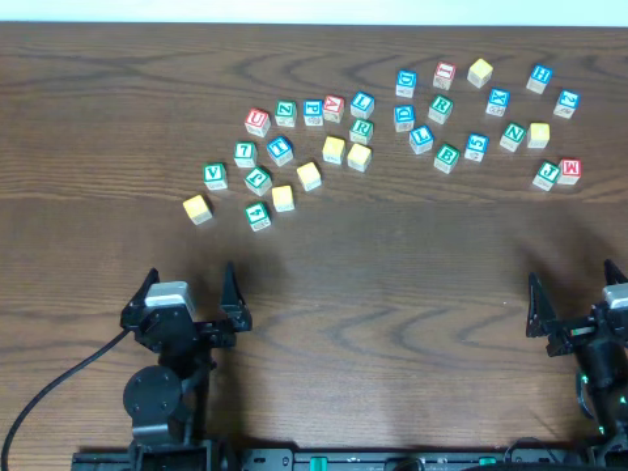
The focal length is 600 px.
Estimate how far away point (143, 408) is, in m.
0.580
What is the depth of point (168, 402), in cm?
58.3
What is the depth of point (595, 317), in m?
0.698
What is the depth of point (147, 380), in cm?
59.3
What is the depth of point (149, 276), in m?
0.739
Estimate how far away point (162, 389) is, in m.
0.588
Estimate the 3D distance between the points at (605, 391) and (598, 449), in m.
0.063
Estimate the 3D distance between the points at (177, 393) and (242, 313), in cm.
14.4
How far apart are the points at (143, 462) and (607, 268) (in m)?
0.591
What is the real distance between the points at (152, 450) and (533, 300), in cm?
47.4
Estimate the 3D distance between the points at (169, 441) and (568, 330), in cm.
44.9
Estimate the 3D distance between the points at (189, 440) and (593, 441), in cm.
46.1
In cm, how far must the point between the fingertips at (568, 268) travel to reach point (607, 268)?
4.9
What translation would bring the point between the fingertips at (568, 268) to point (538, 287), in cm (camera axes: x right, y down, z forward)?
-4.7, 2.1, -3.0
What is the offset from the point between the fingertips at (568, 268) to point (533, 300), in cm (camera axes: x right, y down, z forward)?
-4.8, 3.9, -1.2
